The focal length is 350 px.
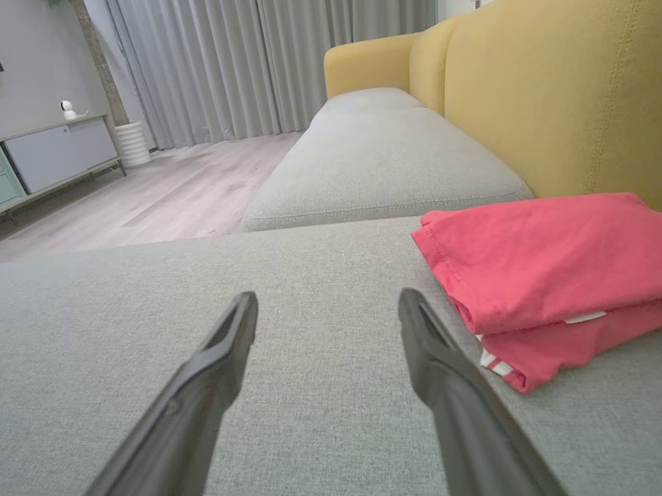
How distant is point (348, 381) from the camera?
0.22 meters

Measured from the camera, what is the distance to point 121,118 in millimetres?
3142

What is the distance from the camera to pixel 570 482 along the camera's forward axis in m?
0.16

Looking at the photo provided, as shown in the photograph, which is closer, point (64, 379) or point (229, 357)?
point (229, 357)

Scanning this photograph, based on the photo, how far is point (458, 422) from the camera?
6.7 centimetres

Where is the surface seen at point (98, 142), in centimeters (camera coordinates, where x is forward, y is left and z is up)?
(263.1, 175.8, 80.0)

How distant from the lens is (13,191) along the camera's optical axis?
1.94 metres

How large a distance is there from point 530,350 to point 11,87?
326.9 cm

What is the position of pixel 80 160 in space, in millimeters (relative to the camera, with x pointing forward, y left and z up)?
(2441, 1767, 617)

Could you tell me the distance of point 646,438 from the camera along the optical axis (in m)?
0.17

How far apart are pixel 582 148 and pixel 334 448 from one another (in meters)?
0.58

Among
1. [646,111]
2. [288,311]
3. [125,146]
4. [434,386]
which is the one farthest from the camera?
[125,146]

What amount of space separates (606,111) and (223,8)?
371.2cm

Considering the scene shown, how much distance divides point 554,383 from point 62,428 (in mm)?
320

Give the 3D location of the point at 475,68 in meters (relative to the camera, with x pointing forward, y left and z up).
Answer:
(1.045, -0.416, 0.517)

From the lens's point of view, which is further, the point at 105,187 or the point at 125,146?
the point at 125,146

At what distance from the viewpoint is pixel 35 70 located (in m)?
2.48

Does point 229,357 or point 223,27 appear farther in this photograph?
point 223,27

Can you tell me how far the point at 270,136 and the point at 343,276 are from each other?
363.1 cm

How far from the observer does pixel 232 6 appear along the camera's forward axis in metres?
3.29

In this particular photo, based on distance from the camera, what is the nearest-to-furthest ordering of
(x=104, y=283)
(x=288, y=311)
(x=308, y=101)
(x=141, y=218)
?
(x=288, y=311) → (x=104, y=283) → (x=141, y=218) → (x=308, y=101)

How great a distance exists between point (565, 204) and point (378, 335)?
0.18m

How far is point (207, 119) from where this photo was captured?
12.360 ft
